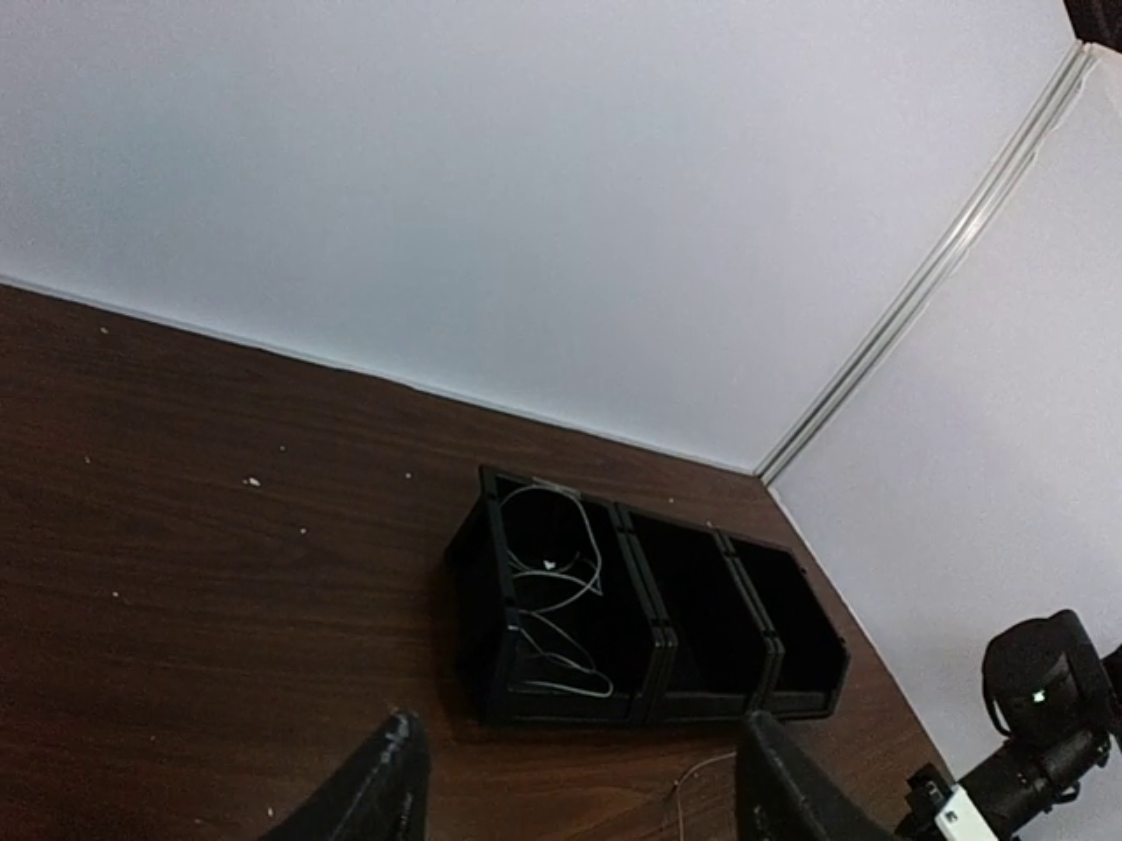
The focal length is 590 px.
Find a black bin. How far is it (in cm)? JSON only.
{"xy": [523, 535], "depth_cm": 47.1}
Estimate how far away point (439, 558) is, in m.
0.440
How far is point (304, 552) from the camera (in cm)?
37.0
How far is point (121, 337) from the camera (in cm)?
40.5
